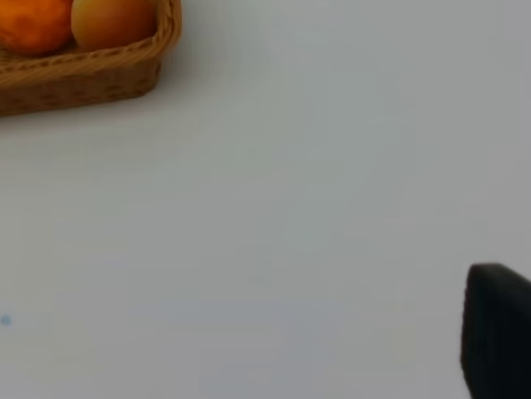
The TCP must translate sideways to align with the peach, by 6.9 cm to the left.
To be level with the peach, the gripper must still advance 41.5 cm.
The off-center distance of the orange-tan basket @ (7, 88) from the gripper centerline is 14.2 cm to the left.
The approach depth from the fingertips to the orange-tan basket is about 37.5 cm.
